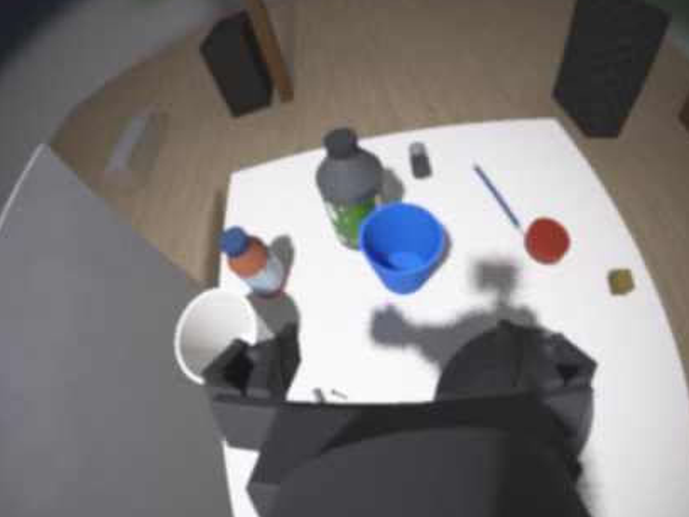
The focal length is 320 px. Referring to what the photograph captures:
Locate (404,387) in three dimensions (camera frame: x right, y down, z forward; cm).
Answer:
(5.8, 12.7, 29.3)

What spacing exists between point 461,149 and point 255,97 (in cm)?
166.0

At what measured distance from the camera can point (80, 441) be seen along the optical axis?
0.31 m

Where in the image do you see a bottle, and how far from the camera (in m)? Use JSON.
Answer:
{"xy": [350, 185], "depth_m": 0.285}

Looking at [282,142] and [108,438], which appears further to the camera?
[282,142]

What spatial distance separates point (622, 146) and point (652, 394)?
1.70 meters

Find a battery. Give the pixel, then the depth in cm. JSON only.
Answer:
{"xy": [419, 161], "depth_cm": 39.4}

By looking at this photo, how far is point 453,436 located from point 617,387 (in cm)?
35.3

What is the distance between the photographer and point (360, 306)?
34.3cm

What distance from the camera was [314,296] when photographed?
36.0 centimetres

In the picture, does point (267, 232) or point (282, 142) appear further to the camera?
point (282, 142)

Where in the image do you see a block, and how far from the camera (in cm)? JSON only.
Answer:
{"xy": [620, 282], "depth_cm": 26.4}

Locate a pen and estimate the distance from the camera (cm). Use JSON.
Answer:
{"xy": [497, 196], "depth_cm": 36.8}

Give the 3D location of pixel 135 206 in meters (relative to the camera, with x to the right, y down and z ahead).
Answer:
(-1.256, -0.323, 1.627)

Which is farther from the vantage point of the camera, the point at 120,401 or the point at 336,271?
the point at 120,401

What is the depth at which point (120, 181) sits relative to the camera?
1597mm

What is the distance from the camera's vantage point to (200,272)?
127.5cm

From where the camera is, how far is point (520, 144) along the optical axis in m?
0.41

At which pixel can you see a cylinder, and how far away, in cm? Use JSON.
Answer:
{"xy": [546, 240], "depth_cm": 31.3}

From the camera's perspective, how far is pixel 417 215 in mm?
306

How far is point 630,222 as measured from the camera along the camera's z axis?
98.6 cm

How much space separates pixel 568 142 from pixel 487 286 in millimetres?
311

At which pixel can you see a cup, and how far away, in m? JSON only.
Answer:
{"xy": [402, 245], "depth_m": 0.351}
